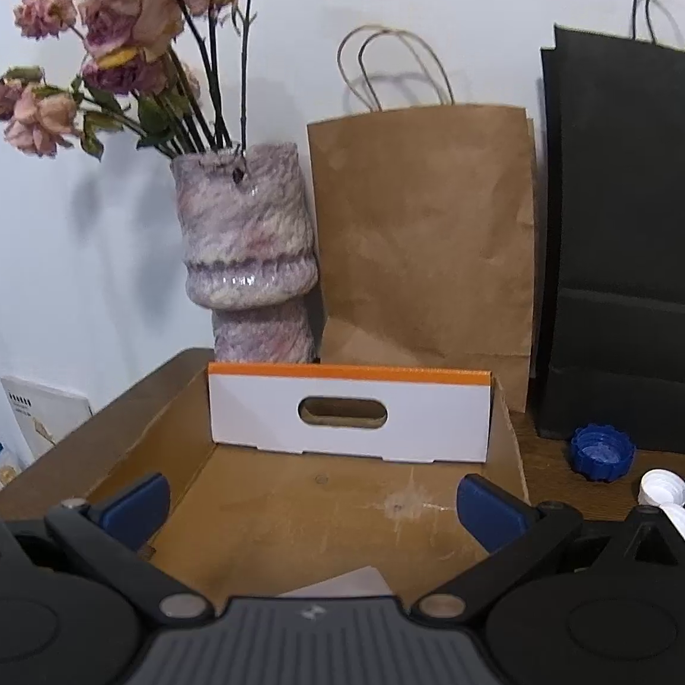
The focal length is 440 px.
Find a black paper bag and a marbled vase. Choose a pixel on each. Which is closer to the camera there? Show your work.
Black paper bag: at (664, 338), depth ≈ 26.4 cm
Marbled vase: at (242, 210), depth ≈ 36.5 cm
Compare the depths: 26.4 < 36.5
Closer: black paper bag
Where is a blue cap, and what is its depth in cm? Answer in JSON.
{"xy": [602, 451], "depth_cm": 28.8}
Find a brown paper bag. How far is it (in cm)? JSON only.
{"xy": [424, 197], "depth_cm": 35.2}
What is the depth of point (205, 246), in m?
0.383
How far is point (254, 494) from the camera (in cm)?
31.8
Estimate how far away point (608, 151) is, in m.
0.234
